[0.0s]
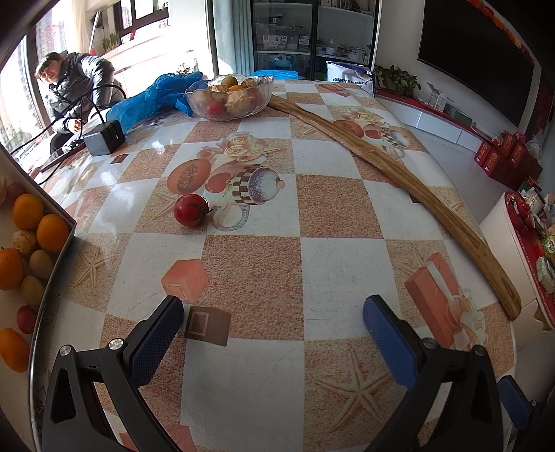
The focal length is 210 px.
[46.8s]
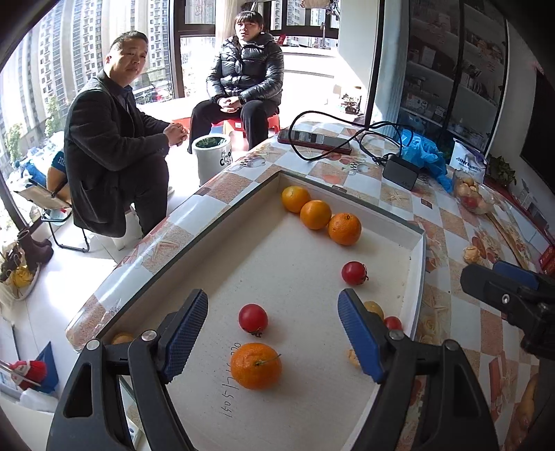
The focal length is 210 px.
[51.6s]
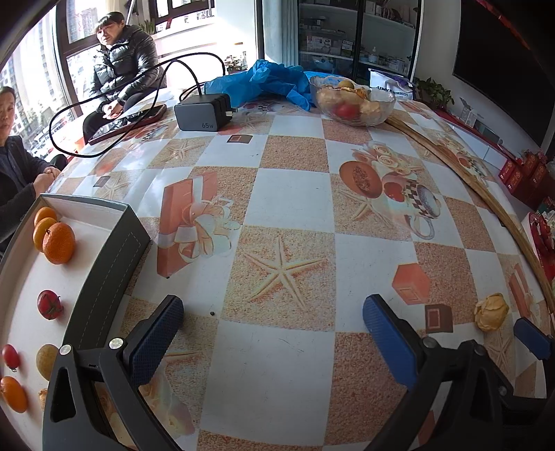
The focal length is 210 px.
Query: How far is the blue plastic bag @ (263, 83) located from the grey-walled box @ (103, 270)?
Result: Looks like 31.8 cm.
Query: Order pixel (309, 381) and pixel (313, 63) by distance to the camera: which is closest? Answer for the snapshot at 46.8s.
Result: Pixel (309, 381) is in front.
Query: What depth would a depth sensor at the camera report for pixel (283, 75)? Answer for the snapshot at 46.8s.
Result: Approximately 105.6 cm.
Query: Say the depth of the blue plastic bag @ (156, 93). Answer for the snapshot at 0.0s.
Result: 25.0 cm from the camera.
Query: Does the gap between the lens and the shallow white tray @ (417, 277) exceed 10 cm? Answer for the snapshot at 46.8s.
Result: yes
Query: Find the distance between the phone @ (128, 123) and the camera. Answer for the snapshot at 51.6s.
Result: Maybe 28.0 cm.
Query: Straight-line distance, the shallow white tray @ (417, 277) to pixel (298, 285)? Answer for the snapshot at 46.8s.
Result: It comes to 12.3 cm.
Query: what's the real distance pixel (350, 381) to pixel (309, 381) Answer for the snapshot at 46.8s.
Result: Around 3.5 cm.
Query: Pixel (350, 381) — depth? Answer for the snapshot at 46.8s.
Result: Pixel (350, 381) sits about 13.5 cm away.
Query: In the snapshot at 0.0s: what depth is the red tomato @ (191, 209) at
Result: Close to 13.3 cm.
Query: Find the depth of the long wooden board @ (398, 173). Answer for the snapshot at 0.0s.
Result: About 16.8 cm from the camera.
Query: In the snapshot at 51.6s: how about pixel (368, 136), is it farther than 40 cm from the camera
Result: no
